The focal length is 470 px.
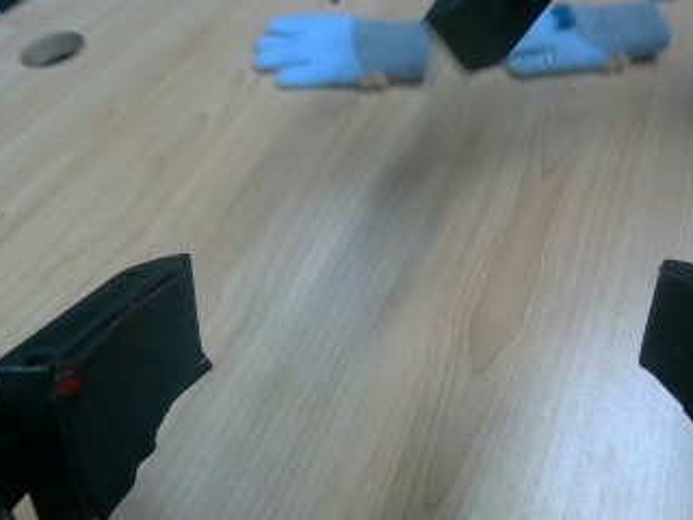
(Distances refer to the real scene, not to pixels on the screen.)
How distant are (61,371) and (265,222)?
21.2cm

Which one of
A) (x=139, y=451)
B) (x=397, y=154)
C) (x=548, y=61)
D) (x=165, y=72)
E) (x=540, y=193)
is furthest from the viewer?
(x=165, y=72)

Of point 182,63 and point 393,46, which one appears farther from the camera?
point 182,63

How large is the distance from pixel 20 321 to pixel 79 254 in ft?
0.140

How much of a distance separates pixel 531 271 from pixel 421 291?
0.182ft

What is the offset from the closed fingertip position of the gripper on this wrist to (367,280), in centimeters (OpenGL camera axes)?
(-0.7, -0.4, -12.1)

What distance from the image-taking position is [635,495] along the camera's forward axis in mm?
167

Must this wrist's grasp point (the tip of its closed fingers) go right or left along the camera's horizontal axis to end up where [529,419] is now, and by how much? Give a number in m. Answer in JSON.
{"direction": "right", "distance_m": 0.057}

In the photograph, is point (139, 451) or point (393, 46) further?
point (393, 46)

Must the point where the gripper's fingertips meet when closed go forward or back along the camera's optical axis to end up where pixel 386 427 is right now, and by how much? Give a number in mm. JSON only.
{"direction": "forward", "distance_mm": 80}

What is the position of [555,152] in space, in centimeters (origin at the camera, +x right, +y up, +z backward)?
(12.2, 6.3, -26.6)

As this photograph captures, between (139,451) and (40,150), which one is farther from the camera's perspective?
(40,150)

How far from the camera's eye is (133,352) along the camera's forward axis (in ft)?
0.207

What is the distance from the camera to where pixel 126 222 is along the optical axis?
27.1 cm

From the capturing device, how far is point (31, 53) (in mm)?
383

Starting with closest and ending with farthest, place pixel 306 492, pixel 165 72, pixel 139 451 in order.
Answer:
pixel 139 451
pixel 306 492
pixel 165 72

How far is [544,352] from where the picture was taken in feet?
0.661

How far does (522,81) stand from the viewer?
0.999 ft

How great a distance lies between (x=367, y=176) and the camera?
0.271 meters

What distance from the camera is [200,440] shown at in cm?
19.8

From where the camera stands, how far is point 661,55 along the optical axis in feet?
1.004

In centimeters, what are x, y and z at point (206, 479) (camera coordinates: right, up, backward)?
(-5.5, -8.7, -18.9)

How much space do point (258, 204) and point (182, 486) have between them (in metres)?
0.145

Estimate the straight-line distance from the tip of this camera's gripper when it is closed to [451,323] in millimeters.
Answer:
110

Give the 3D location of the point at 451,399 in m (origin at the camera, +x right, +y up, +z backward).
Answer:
(0.044, -0.059, -0.195)

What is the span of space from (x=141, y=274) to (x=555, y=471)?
6.73 inches

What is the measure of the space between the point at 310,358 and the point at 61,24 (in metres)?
0.381
